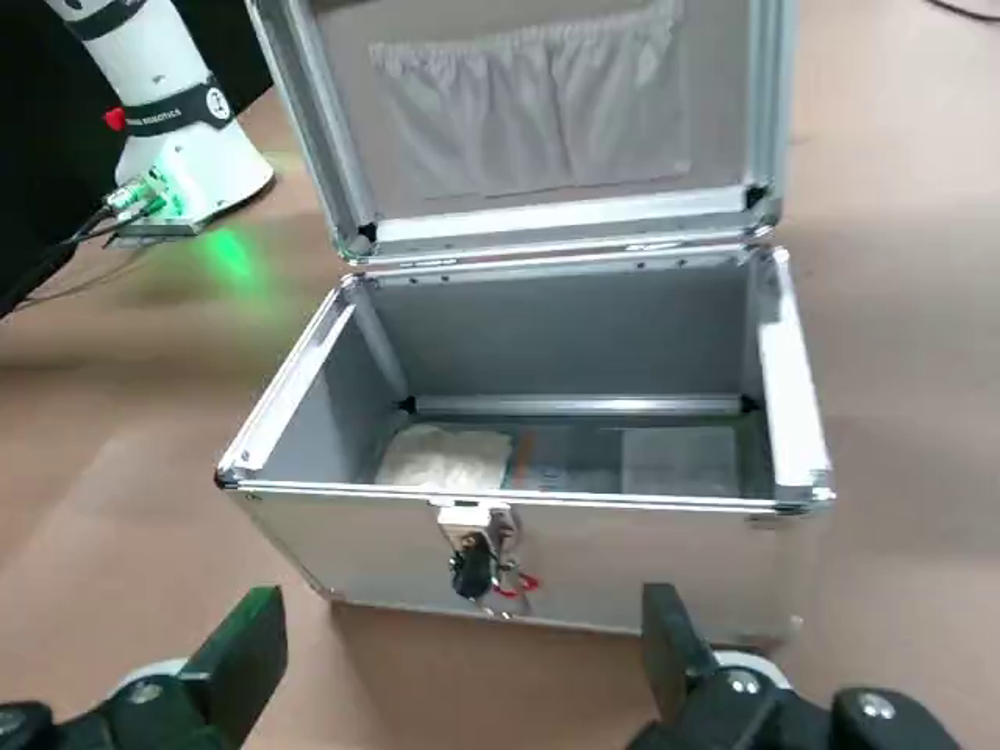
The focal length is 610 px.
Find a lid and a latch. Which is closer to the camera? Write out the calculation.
Lid: pixel (466, 125), depth: about 33.5 cm
Latch: pixel (480, 532), depth: about 22.4 cm
Depths: 22.4 < 33.5
Answer: latch
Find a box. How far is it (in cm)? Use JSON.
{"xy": [550, 178], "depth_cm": 34.4}
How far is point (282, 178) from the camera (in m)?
0.84
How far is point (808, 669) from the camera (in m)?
0.26
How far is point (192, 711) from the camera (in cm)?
9.3
